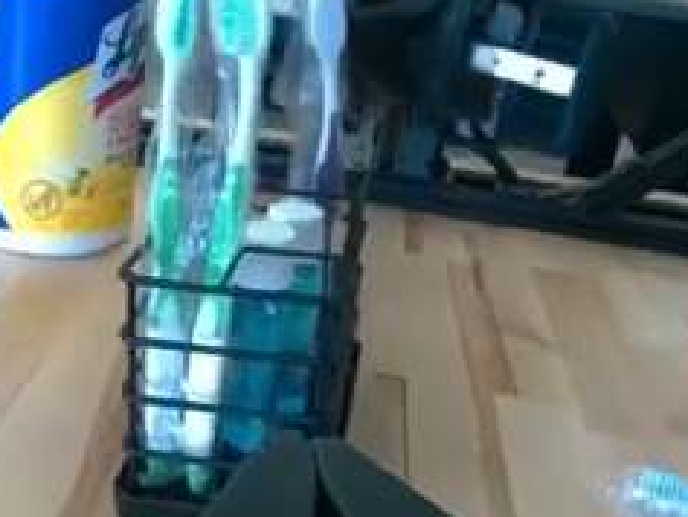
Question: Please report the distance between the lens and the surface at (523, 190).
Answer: The surface at (523, 190) appears at a camera distance of 77.1 centimeters.

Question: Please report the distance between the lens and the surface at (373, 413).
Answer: The surface at (373, 413) appears at a camera distance of 45.4 centimeters.

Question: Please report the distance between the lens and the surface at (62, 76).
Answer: The surface at (62, 76) appears at a camera distance of 51.9 centimeters.

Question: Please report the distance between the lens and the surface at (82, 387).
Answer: The surface at (82, 387) appears at a camera distance of 42.8 centimeters.

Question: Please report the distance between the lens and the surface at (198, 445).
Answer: The surface at (198, 445) appears at a camera distance of 34.9 centimeters.

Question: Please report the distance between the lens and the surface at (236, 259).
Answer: The surface at (236, 259) appears at a camera distance of 34.3 centimeters.

